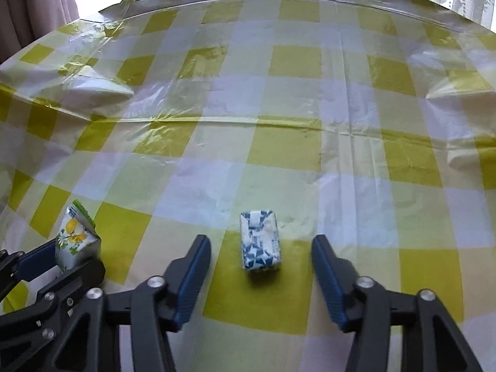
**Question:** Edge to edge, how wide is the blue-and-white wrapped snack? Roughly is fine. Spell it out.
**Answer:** Two centimetres

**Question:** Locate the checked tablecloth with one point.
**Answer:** [294, 145]

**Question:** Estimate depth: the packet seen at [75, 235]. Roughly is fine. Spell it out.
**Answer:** Ten centimetres

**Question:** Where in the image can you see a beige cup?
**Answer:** Beige cup not visible

